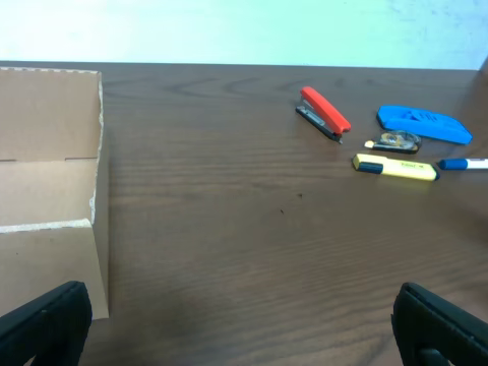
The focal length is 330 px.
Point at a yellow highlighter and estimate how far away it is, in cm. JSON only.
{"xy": [375, 164], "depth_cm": 42.3}
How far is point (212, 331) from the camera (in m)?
0.24
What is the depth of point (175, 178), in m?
0.36
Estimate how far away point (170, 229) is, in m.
0.30
